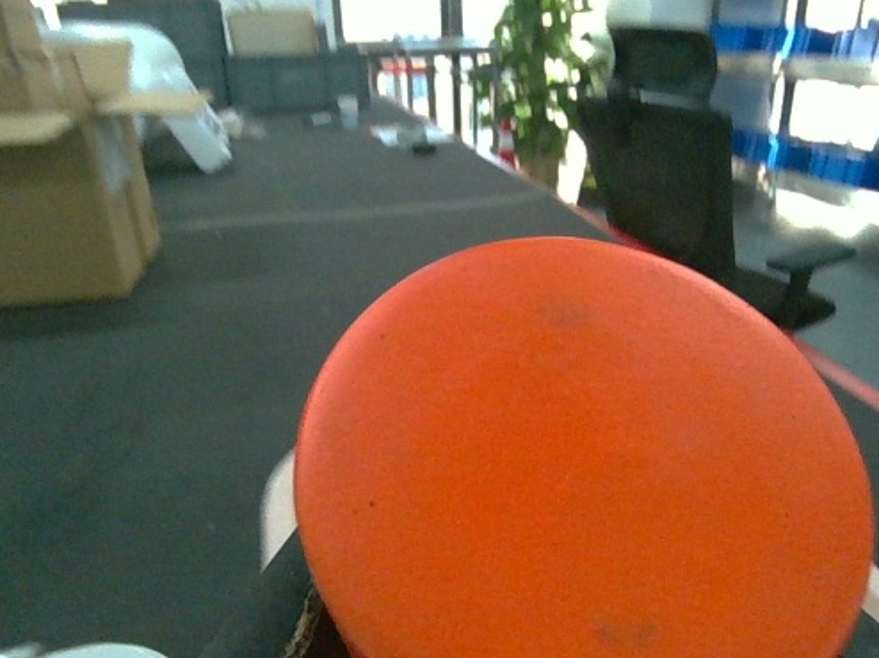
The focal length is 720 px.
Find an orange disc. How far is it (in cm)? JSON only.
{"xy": [584, 495], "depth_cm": 6.1}
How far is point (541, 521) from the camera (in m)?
0.061
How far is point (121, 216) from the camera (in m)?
1.001
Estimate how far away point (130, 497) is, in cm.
58.2
